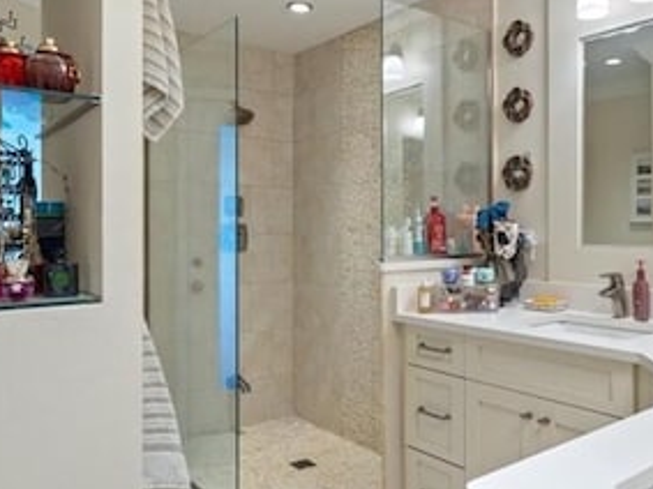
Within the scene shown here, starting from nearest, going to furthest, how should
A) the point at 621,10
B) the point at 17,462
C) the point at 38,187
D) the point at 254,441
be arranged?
the point at 17,462 < the point at 38,187 < the point at 621,10 < the point at 254,441

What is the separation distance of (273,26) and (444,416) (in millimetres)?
2477

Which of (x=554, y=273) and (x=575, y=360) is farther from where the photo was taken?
(x=554, y=273)

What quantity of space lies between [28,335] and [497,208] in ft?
6.63

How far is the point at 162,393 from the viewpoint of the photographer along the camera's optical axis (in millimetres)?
1536

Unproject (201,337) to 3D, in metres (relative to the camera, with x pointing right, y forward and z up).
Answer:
(-0.57, 3.01, -0.45)

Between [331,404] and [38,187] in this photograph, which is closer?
[38,187]

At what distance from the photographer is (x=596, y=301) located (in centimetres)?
233

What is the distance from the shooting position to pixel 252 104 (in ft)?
13.1

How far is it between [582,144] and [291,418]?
8.64ft

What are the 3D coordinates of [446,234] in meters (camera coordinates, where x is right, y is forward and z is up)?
(0.56, 2.69, 0.05)

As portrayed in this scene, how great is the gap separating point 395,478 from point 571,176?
1451 mm

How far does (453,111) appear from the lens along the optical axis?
2812 mm

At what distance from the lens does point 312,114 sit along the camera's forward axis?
396 centimetres

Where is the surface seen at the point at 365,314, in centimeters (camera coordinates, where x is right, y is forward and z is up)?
(25, 346, -40)

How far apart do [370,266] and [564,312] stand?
4.29 ft

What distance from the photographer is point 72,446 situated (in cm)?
107

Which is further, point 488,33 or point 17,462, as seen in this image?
point 488,33

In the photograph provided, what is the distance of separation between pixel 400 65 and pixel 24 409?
2.12 m

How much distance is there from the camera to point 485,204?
283 centimetres

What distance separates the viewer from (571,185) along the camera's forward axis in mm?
2446

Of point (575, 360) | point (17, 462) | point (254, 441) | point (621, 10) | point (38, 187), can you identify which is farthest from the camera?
point (254, 441)

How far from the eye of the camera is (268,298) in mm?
4065
